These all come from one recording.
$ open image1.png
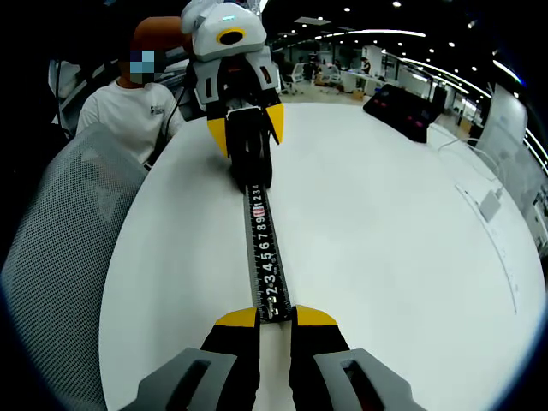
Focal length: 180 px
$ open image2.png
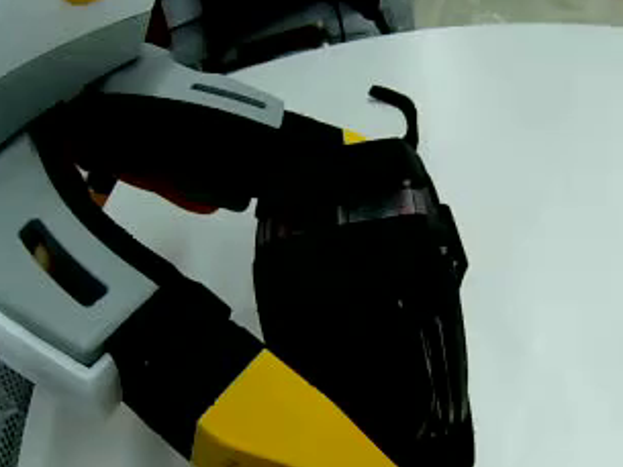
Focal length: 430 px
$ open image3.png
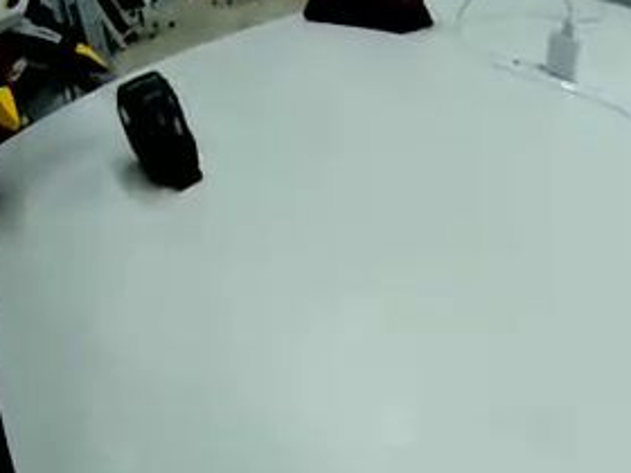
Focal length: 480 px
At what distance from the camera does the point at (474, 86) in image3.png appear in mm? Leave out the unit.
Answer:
439
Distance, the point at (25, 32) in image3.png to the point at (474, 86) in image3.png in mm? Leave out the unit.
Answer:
479
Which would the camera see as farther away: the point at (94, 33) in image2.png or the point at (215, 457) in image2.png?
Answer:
point at (94, 33) in image2.png
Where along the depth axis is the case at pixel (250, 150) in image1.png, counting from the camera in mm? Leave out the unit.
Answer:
190
